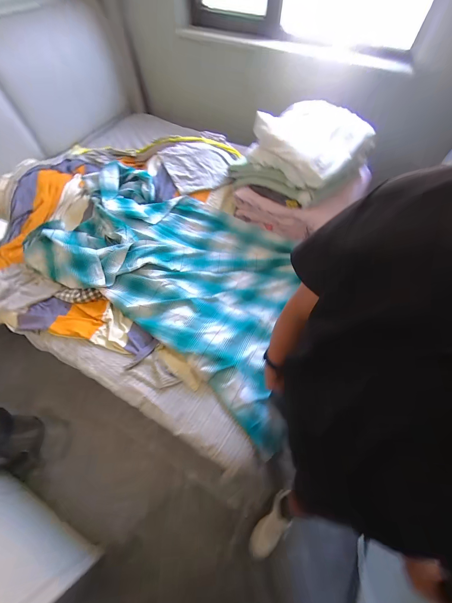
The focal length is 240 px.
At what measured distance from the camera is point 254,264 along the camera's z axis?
1137mm

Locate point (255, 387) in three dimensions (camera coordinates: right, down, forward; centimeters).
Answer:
(10.4, 30.2, 84.4)

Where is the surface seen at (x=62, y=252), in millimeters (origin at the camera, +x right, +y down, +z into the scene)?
(-721, -215, 1065)

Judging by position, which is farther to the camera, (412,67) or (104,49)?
(104,49)

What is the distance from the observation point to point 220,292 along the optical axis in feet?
3.498

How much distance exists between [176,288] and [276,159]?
66.6 cm

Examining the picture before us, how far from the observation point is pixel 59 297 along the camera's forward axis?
1.027 meters

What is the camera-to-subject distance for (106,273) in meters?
1.037

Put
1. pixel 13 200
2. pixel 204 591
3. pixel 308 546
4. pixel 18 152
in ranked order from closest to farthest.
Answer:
pixel 204 591 → pixel 308 546 → pixel 13 200 → pixel 18 152

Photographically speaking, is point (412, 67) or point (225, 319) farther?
point (412, 67)

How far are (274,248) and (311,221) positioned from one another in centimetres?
20.1

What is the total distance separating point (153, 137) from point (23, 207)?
81.5 centimetres

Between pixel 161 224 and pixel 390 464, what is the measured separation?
46.09 inches

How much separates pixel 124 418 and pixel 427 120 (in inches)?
92.36

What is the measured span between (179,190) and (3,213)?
0.885 m

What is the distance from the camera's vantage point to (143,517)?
1072 millimetres

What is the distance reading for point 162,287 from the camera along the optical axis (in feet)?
3.411

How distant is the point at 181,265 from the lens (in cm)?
110.8

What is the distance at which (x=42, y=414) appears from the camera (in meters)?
1.247

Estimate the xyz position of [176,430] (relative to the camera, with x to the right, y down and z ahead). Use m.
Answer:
(-0.165, 0.432, 0.810)

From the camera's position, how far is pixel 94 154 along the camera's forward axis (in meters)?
1.310

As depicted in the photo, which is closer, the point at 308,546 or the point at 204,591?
the point at 204,591

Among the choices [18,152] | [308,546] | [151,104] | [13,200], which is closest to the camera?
[308,546]
